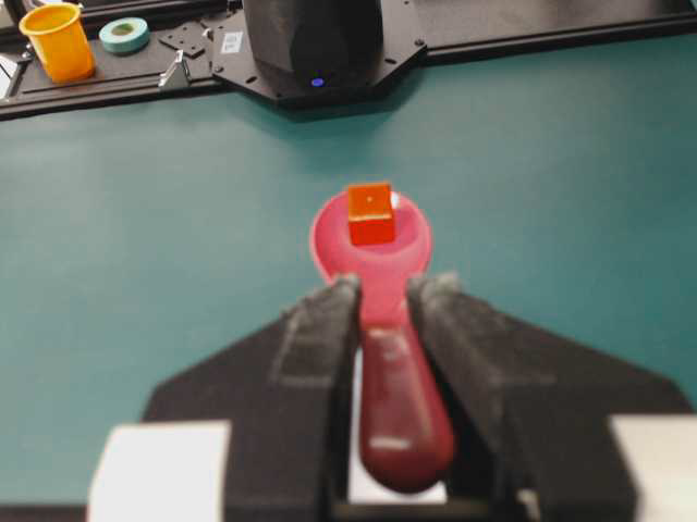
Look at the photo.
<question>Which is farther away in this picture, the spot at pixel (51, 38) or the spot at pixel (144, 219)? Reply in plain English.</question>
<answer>Comparing the spot at pixel (144, 219) and the spot at pixel (51, 38), the more distant object is the spot at pixel (51, 38).</answer>
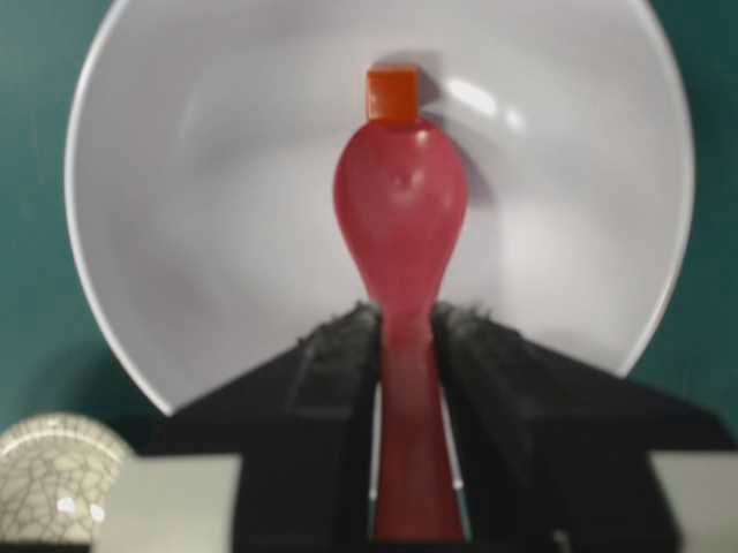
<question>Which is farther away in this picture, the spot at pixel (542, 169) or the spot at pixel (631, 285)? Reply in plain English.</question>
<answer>Comparing the spot at pixel (631, 285) and the spot at pixel (542, 169), the more distant object is the spot at pixel (542, 169).</answer>
